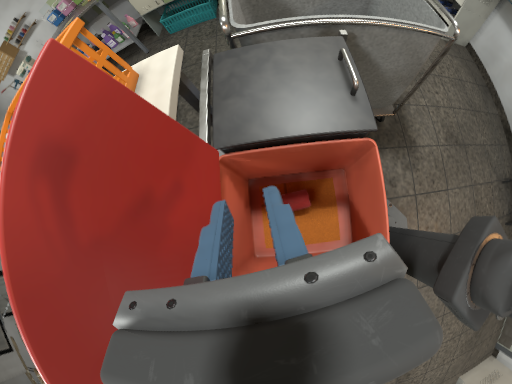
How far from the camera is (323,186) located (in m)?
0.610

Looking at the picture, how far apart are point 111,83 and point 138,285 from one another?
181 mm

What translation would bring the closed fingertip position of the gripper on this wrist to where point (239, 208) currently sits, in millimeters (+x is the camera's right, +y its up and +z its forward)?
(-37, -33, 370)

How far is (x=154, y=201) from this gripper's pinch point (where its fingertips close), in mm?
103

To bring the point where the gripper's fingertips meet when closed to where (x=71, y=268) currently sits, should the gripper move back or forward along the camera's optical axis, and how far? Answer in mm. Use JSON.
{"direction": "back", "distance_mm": 68}

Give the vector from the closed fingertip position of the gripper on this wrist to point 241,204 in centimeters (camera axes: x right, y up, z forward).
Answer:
(-3.3, -2.4, 39.4)

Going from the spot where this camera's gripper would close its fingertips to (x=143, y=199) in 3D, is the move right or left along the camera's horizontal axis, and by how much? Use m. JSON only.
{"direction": "left", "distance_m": 0.101}

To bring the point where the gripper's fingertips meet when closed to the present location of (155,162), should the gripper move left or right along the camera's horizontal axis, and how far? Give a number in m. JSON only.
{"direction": "left", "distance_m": 0.100}

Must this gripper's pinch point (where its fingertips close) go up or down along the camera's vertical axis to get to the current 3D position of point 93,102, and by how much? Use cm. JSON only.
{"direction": "up", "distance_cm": 8.1}

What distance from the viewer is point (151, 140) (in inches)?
7.44

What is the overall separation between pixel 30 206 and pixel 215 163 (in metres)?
0.304

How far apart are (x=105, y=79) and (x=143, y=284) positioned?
0.610 ft

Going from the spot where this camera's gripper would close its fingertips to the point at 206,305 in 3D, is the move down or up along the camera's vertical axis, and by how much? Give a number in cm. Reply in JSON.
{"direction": "down", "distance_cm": 2.8}

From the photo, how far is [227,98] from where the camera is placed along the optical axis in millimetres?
400

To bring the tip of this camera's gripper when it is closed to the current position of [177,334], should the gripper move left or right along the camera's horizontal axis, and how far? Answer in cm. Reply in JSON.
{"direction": "left", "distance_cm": 1.9}

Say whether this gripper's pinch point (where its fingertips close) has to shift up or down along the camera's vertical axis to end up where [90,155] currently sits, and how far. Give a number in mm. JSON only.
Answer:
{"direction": "up", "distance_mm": 37}

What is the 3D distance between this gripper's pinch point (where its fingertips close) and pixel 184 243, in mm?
124

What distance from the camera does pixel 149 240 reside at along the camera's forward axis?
0.566 ft

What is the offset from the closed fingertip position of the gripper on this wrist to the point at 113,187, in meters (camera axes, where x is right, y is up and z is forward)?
(-0.110, 0.013, -0.018)

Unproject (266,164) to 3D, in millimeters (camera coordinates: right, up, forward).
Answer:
(26, 67, 493)
